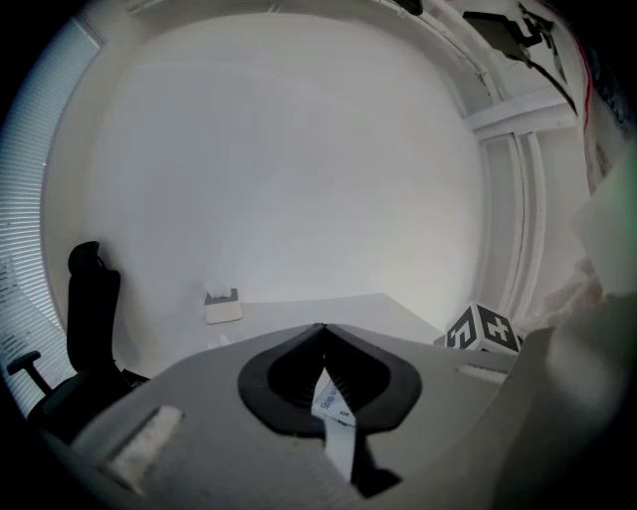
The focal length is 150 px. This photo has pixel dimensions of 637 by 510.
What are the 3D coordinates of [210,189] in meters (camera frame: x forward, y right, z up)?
(0.468, -0.409, 0.238)

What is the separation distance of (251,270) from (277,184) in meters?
0.34

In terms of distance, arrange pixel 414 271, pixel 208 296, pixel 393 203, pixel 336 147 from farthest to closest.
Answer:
1. pixel 414 271
2. pixel 393 203
3. pixel 336 147
4. pixel 208 296

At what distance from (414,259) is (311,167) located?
67.2 cm

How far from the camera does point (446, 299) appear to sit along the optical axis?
2.818 ft

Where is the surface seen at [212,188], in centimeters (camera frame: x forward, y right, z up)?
(47.0, -40.1, 24.2)

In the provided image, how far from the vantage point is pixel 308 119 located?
49.7 cm

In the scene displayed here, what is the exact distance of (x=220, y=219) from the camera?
49.7 centimetres

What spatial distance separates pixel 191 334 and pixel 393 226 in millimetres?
881

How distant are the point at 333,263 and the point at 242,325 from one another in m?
0.41

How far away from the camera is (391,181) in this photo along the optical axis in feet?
2.04

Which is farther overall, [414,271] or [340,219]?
[414,271]

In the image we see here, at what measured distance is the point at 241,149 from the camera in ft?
1.53

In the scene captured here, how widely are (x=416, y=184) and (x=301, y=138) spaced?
1.956 feet

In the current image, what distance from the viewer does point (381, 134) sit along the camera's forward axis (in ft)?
1.89

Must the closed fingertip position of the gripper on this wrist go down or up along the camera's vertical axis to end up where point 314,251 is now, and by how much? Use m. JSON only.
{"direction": "up", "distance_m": 0.060}

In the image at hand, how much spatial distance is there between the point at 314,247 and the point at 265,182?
0.31 metres

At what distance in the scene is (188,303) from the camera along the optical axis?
509 mm

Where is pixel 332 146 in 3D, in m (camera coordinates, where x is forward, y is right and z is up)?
(0.540, 0.054, 0.435)

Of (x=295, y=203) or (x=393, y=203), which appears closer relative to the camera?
(x=295, y=203)

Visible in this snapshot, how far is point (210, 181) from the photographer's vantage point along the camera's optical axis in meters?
0.46

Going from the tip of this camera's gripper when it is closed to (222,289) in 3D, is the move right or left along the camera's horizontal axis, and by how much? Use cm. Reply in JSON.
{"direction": "left", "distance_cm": 34.7}

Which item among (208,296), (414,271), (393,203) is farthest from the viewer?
(414,271)

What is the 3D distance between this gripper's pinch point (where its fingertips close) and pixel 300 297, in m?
0.53

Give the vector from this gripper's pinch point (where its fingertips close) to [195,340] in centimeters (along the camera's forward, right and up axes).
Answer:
(21.0, -36.0, -19.4)

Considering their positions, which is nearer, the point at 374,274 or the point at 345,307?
the point at 345,307

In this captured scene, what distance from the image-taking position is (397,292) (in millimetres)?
727
